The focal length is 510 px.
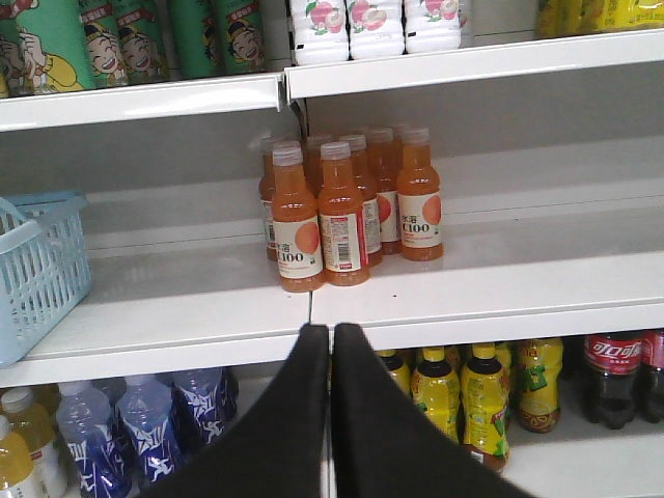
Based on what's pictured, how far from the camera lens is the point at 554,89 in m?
0.86

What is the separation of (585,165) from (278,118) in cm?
53.5

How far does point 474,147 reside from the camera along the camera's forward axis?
889mm

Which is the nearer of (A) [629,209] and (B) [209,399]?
(B) [209,399]

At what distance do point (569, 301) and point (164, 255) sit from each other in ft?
2.12

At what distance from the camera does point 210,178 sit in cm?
90.3

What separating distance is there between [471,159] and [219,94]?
519mm

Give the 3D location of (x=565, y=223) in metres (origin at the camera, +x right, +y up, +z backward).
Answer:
(0.398, 0.016, -0.871)

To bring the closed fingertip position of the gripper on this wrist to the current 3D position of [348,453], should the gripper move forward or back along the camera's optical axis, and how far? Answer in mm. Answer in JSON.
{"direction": "back", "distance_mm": 45}

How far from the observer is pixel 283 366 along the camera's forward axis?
9.5cm

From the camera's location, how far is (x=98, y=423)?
728mm

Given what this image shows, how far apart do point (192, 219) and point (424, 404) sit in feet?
1.65

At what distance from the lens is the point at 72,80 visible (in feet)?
1.82

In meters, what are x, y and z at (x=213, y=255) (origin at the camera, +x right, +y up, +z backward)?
(-0.201, -0.039, -0.887)

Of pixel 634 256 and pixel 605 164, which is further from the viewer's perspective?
pixel 605 164

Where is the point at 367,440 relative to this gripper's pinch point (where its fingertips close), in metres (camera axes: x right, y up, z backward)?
(0.005, 0.001, 0.049)

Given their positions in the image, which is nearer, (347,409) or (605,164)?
(347,409)

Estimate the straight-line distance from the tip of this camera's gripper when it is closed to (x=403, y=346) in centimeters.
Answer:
51.1

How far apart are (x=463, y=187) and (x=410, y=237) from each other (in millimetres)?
197

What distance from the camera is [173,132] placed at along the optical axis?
87.7 centimetres

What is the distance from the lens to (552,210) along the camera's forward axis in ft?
3.00

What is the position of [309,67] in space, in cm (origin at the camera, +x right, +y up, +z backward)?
(-2.0, 16.5, -51.2)

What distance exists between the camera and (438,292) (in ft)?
2.22

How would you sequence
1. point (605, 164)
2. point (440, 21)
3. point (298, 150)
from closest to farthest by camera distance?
point (440, 21)
point (298, 150)
point (605, 164)

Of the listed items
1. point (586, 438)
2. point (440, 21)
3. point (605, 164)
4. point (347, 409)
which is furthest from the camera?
point (605, 164)

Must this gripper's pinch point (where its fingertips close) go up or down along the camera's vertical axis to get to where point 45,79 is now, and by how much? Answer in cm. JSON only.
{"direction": "up", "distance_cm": 19.3}

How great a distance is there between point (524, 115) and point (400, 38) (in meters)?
0.37
